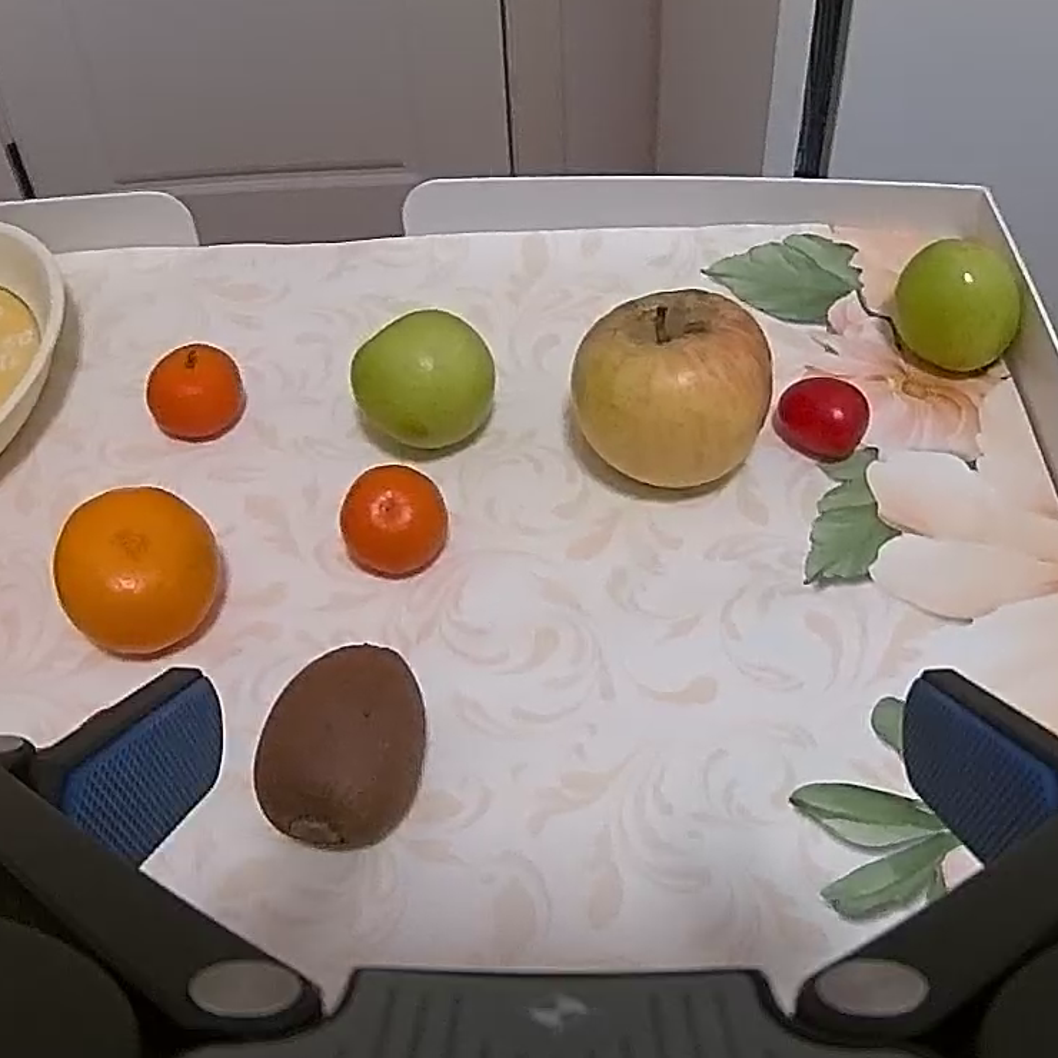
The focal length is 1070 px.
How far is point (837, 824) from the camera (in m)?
0.30
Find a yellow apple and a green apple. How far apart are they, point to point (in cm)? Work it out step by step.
Yellow apple: at (671, 386), depth ≈ 35.6 cm
Green apple: at (423, 379), depth ≈ 38.3 cm
Difference in the image plane ≈ 8.6 cm
Depth difference = 38.3 - 35.6 = 2.7 cm
Total distance = sqrt(difference in the image plane^2 + depth difference^2) = sqrt(8.6^2 + 2.7^2) = 9.0 cm
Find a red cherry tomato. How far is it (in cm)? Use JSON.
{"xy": [821, 415], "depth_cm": 39.4}
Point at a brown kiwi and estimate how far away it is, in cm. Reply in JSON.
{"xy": [342, 744], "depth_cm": 29.2}
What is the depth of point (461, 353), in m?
0.39
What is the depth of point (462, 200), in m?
0.48
